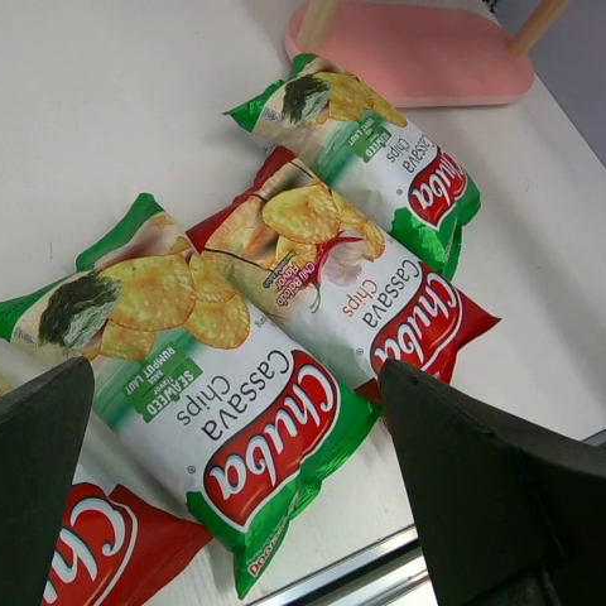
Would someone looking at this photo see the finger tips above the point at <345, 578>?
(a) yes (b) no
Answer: a
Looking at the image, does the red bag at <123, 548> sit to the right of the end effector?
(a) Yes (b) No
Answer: b
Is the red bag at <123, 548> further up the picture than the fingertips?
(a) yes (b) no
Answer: b
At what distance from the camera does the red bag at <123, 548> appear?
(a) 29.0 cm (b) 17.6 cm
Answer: a
